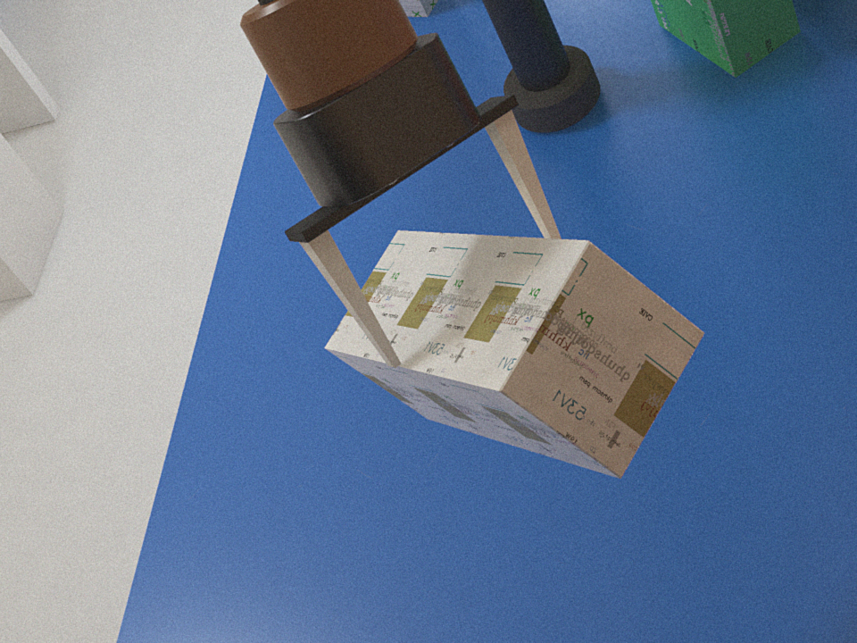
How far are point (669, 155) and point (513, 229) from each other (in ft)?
0.44

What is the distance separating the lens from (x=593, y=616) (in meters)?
0.97

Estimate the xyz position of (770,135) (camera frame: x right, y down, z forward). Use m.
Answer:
(0.262, -0.142, 1.185)

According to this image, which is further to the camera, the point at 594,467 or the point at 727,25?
the point at 727,25

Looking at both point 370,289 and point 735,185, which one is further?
point 735,185

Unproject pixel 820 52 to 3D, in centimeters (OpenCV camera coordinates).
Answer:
(31.0, -21.3, 122.3)

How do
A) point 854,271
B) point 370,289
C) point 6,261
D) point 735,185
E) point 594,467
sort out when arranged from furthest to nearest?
point 6,261 > point 735,185 > point 854,271 > point 370,289 > point 594,467

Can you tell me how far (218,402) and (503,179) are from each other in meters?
0.29

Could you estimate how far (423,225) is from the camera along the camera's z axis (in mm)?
1272

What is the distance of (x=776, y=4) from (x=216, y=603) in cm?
62.9

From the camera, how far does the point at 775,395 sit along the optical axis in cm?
102.7

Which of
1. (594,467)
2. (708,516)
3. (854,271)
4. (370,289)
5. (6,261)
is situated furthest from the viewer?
(6,261)

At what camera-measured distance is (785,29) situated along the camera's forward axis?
1237 millimetres

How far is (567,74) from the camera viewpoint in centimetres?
126.8

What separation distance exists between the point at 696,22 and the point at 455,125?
0.58 metres

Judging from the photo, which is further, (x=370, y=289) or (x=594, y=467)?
(x=370, y=289)

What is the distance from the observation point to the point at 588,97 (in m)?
1.27

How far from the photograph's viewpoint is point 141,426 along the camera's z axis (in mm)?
2469

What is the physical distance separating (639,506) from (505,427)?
0.30 meters

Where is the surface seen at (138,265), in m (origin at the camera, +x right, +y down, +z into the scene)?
(-0.513, -0.099, 2.743)

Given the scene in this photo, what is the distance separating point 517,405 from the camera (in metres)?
0.66

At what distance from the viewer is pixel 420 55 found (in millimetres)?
710

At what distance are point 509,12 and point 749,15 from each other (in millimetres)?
188
